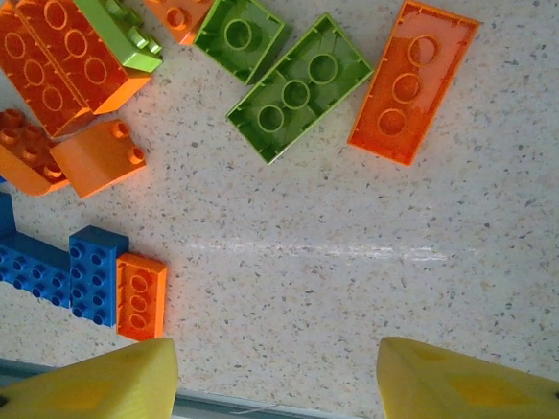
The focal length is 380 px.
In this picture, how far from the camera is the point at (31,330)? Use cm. It's 31 cm away.
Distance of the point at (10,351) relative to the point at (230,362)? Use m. About 0.22 m, straight-line.
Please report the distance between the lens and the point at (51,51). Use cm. Roughly 19 cm from the viewpoint.
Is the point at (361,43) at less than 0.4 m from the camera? yes
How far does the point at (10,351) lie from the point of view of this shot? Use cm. Estimated at 33 cm.
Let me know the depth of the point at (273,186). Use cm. About 21 cm.
